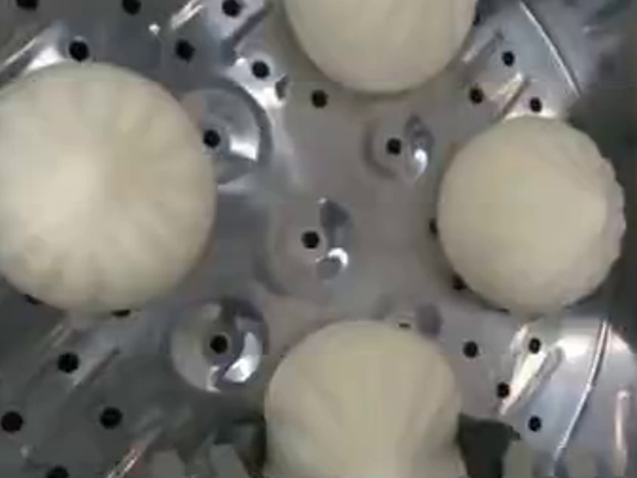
Q1. Estimate the distance from the camera to the perforated tray at x=101, y=433. Answer in centimetres. No need to be exact. Leave out the unit.
A1. 20

Q2. Tell me the distance from the viewpoint to pixel x=539, y=331. Answer in centimetres. No need to be exact. Leave out the unit.
A2. 26

Q3. I'm wondering how far the perforated tray at x=101, y=433 is from pixel x=422, y=155. Answer in centimetres. No need to be exact. Leave out the unit.
A3. 16

Q4. If you stretched a string from pixel x=539, y=331 straight to pixel x=465, y=269, how long would it be? Answer in centimetres. No need to be exact. Leave out the unit.
A4. 5

Q5. For this image, determine the depth of pixel x=208, y=29. Answer in centimetres. No need to be exact. Leave out the unit.
A5. 23

Q6. In the actual world, pixel x=208, y=29 is how far from pixel x=341, y=172? Answer in centimetres. No need to be exact. Leave out the unit.
A6. 7

Q7. camera to pixel x=341, y=172 distance pls
Answer in centimetres. No need to be exact. Leave out the unit.
A7. 24

